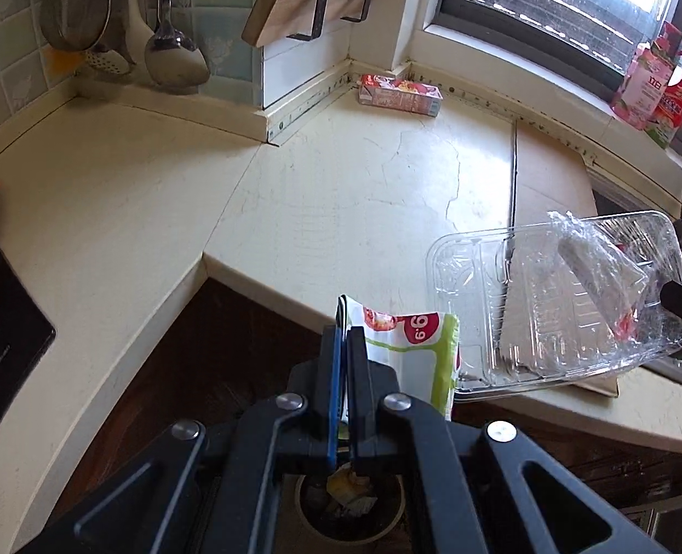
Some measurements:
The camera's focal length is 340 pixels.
[request] Need depth of the surface at (279, 265) from the camera.
[reply] 12.5 inches
[request] Find the distance between the surface at (590, 69) and the camera.
[reply] 20.2 inches
[request] How far into the scene is the tray @ (544, 305), counting from the camera?
[reply] 12.1 inches
[request] the depth at the cream counter @ (331, 195)?
[reply] 14.9 inches
[request] What distance separates the surface at (355, 337) from the camera?
[reply] 4.6 inches
[request] Which of these two is further from the camera: the surface at (400, 467), the surface at (103, 161)?
[reply] the surface at (103, 161)
